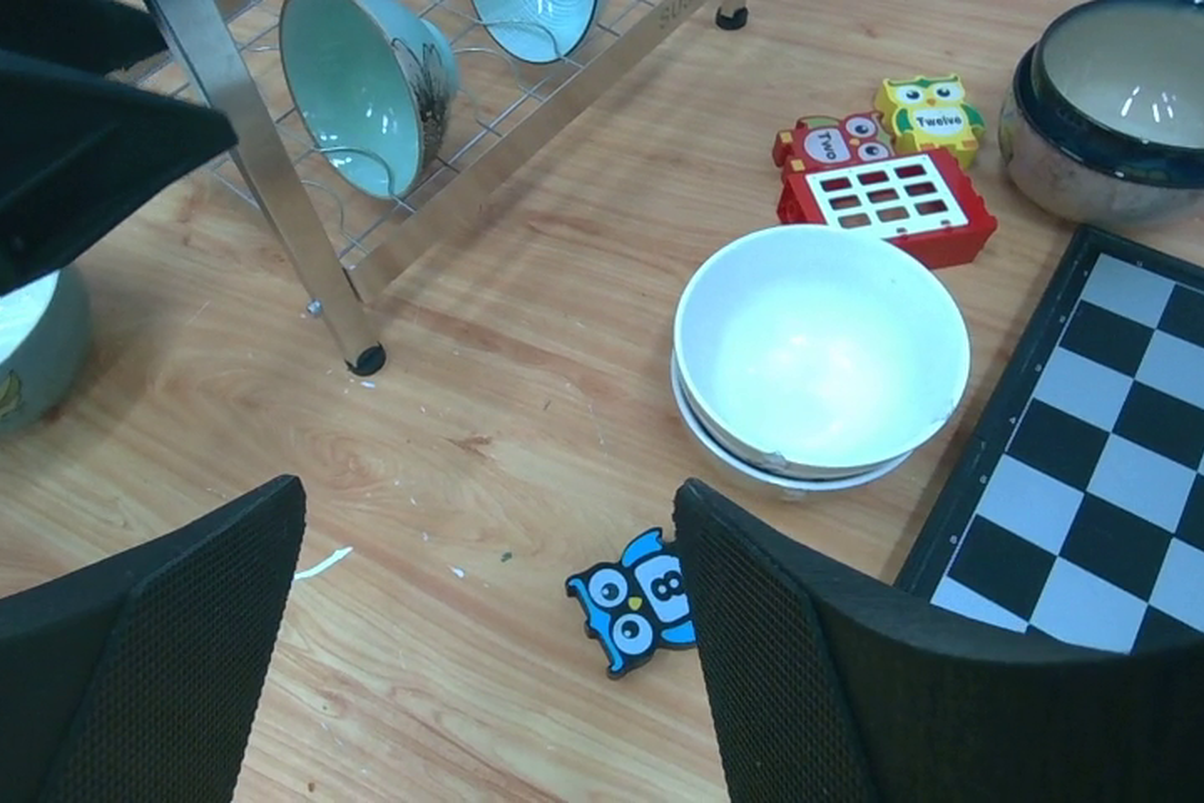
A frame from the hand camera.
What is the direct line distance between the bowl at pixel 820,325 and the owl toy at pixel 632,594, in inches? 6.0 in
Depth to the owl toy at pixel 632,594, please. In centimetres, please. 32.8 cm
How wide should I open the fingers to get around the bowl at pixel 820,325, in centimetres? 11.5 cm
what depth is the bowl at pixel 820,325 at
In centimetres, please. 33.8 cm
